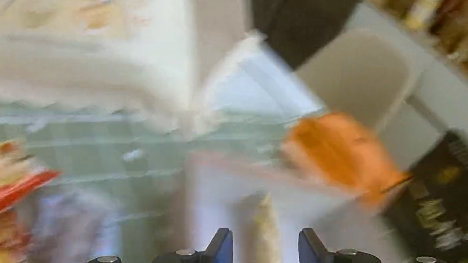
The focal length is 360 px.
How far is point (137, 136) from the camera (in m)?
0.38
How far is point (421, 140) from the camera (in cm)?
116.8
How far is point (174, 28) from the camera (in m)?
0.40
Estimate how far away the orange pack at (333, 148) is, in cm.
46.3
